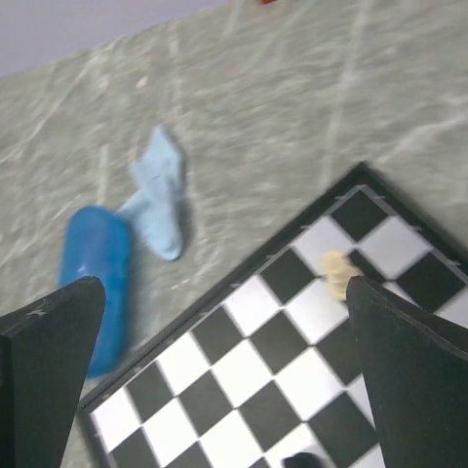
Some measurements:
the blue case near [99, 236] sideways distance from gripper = 12 cm to the left
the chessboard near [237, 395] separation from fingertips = 19 cm
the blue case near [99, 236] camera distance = 39 cm
